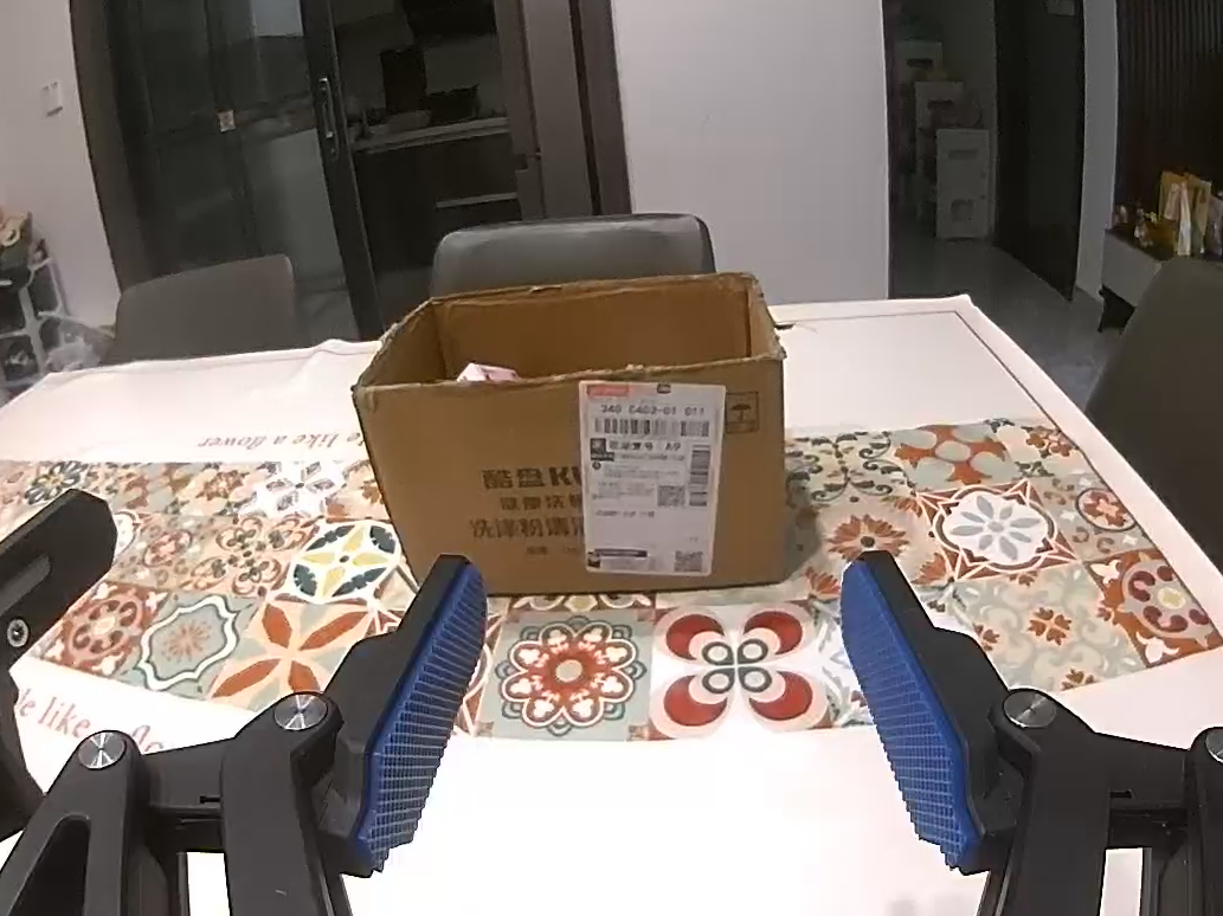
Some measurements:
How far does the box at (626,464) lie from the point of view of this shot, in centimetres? I'd estimate 39.0 cm.
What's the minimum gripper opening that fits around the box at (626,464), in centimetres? 23.1 cm or so.
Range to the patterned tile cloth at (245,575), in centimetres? Maybe 46.7 cm.
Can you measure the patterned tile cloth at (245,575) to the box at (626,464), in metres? Just about 0.318 m.
